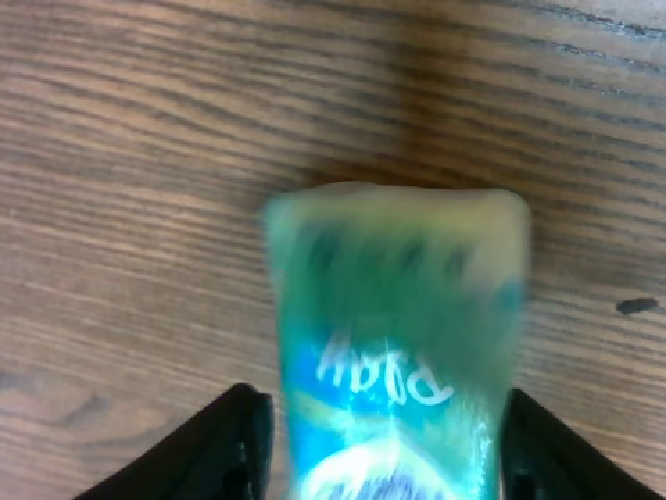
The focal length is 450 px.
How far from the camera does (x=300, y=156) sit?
11.0cm

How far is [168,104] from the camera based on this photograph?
0.377 ft

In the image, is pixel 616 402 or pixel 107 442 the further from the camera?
pixel 107 442

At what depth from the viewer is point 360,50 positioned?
0.317 feet

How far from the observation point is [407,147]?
4.00 inches

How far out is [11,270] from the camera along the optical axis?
155 mm

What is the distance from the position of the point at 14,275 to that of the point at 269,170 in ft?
0.329

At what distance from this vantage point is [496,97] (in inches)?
3.62

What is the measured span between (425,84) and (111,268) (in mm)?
106

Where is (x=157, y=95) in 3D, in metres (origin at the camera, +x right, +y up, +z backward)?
(-0.043, 0.038, -0.115)

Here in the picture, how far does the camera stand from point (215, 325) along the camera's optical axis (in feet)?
0.459

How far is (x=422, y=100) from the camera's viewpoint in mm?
97

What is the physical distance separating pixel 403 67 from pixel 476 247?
0.043m

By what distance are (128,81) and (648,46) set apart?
11.6 centimetres

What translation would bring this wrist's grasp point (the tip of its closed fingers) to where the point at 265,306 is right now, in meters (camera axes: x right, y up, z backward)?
(-0.028, 0.018, -0.037)

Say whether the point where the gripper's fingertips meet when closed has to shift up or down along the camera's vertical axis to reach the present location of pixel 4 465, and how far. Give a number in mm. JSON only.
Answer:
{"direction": "down", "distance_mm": 59}

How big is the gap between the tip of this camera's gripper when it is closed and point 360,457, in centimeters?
1.5

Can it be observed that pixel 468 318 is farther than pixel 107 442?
No

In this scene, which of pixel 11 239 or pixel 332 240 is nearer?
pixel 332 240

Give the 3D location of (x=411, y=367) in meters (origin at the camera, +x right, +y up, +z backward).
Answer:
(0.014, -0.021, -0.079)

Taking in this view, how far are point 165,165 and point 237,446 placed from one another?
7.4 centimetres

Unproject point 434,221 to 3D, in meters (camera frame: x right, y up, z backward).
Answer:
(0.019, 0.005, -0.082)

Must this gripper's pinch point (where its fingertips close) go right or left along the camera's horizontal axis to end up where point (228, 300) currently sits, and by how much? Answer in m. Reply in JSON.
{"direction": "left", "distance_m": 0.039}

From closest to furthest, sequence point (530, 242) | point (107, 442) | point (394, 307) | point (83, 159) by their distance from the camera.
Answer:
point (394, 307), point (530, 242), point (83, 159), point (107, 442)

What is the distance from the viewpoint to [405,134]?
101 millimetres

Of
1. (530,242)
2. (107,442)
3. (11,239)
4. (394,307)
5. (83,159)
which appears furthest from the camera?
(107,442)

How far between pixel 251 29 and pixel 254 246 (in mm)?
53
